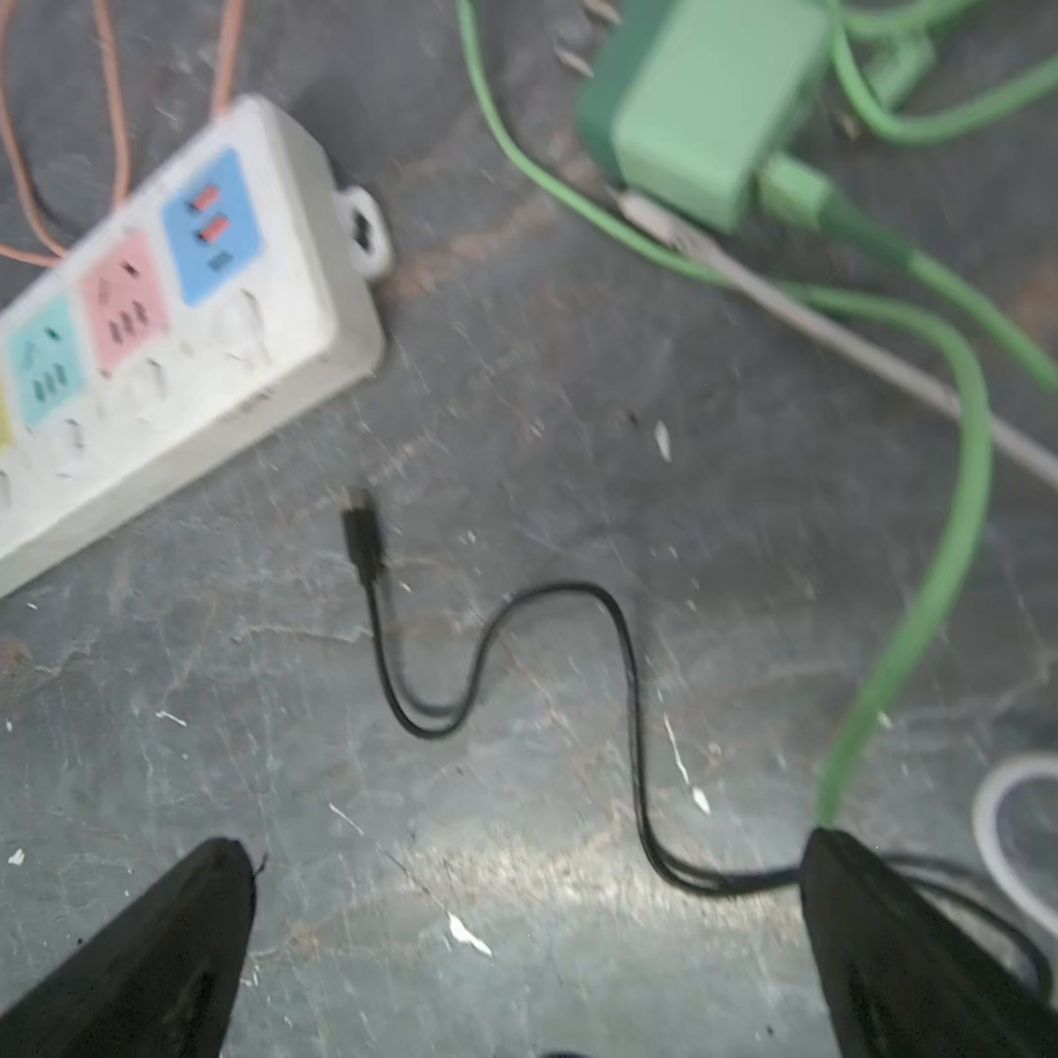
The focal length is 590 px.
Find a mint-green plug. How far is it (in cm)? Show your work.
Pixel: (695, 121)
Edge pixels: (610, 39), (792, 128)
Size in pixels = sqrt((792 - 610)^2 + (128 - 39)^2) = 203 px
True size ≈ 4.7 cm
Distance from the camera = focal length * true size / size in pixels = 590 * 4.7 / 203 = 13.7 cm
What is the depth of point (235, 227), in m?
0.18
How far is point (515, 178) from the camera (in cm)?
17.7
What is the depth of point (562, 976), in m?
0.17
